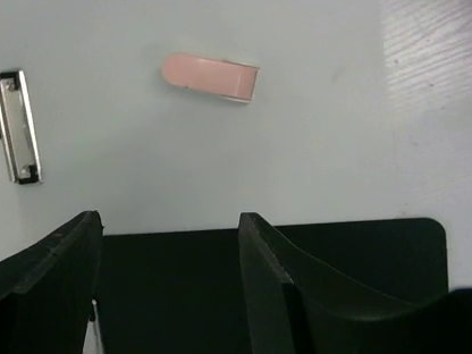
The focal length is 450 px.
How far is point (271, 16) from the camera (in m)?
0.312
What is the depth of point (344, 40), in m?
0.303
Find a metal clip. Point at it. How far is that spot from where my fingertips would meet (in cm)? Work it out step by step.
Where the fingertips would meet: pixel (168, 221), depth ≈ 14.9 cm
Metal clip: pixel (15, 127), depth ≈ 37.7 cm
Ahead = object depth − fingertip depth = 37.7 − 14.9 = 22.8 cm
Right of the fingertips ≈ -13.9 cm
Down from the fingertips ≈ -5.5 cm
Total distance = √(ahead² + right² + down²) = √(22.8² + (-13.9)² + (-5.5)²) = 27.3 cm
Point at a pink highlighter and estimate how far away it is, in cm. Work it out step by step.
Pixel: (232, 81)
Opposite edges: (162, 67), (253, 85)
Apparent size = √((253 − 162)² + (85 − 67)²) = 93 px
Physical size ≈ 6.3 cm
Depth = focal length × physical size / apparent size = 450 × 6.3 / 93 = 30.5 cm
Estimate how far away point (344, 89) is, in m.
0.308
